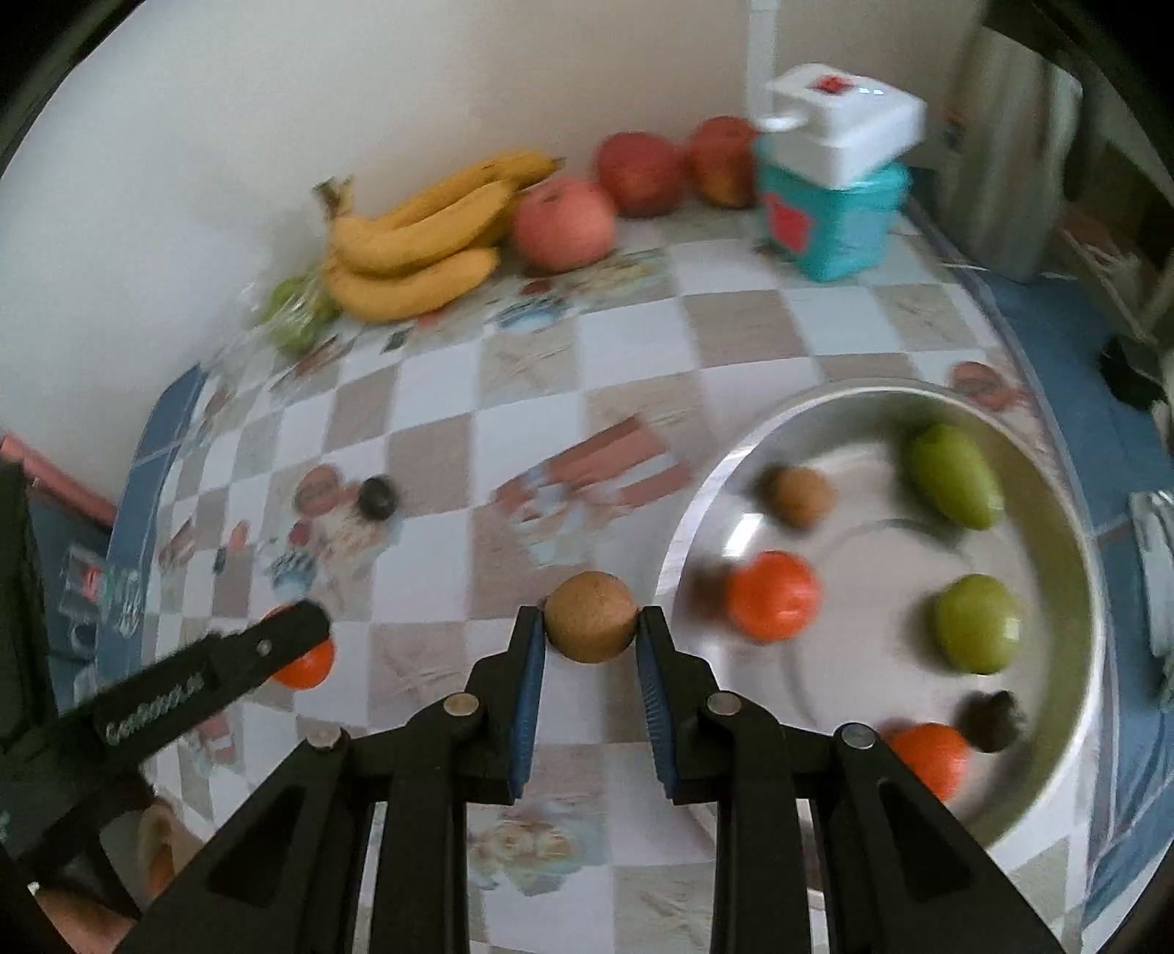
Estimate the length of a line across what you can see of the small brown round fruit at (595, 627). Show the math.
True size: about 2.4 cm
Edge pixels: (570, 577), (610, 657)
Size in the image = sqrt((610 - 570)^2 + (657 - 577)^2) = 89 px
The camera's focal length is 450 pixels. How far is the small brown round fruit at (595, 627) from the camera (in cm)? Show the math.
Distance = focal length * true size / size in the image = 450 * 2.4 / 89 = 12.1 cm
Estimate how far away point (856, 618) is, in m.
0.172
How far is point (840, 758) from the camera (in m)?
0.062
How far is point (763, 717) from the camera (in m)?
0.075
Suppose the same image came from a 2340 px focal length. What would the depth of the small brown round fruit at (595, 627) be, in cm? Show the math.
Distance = focal length * true size / size in the image = 2340 * 2.4 / 89 = 63.1 cm
